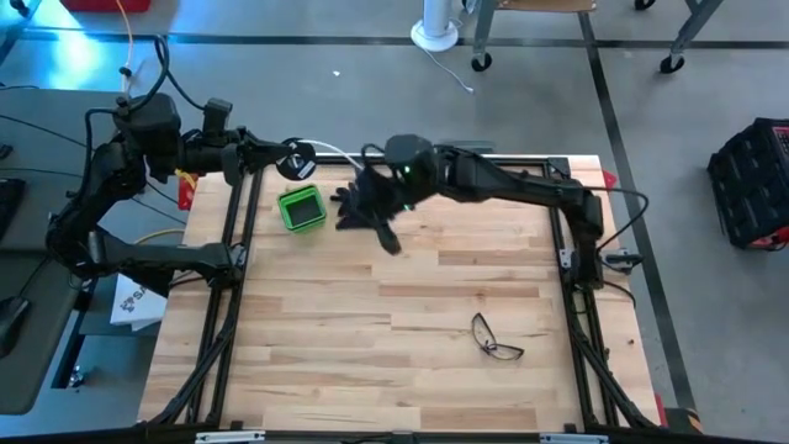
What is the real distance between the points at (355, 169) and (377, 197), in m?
0.117
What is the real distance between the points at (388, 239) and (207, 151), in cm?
30.9
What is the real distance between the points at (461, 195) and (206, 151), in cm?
40.0
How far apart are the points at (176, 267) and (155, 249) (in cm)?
5.9
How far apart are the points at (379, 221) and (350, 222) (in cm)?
5.5
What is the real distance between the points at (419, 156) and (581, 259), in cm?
49.2
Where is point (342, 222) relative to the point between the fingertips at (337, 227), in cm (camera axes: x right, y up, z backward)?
1.0, 0.9, 0.9
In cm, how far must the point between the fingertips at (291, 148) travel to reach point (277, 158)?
2.9
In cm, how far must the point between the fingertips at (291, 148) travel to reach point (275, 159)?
3.3
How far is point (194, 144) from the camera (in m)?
0.585
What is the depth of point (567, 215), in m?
0.680
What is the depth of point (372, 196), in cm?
62.3
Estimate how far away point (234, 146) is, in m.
0.541
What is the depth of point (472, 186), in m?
0.628
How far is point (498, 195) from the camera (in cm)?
66.3
